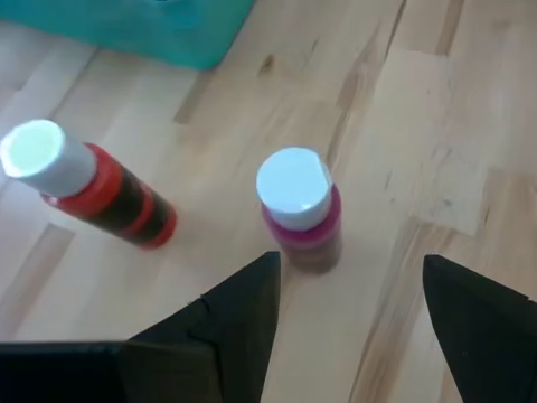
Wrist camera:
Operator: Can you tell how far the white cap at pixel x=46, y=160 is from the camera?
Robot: 14.0 cm
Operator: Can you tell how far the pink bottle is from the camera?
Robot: 12.9 cm
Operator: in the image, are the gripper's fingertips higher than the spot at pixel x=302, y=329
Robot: yes
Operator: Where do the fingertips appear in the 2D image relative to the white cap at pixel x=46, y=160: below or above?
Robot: below
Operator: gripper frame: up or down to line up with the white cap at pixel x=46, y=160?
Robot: up
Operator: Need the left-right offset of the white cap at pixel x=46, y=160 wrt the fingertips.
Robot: 11.7 cm to the left
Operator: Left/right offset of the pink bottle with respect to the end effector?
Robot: 1.8 cm to the left
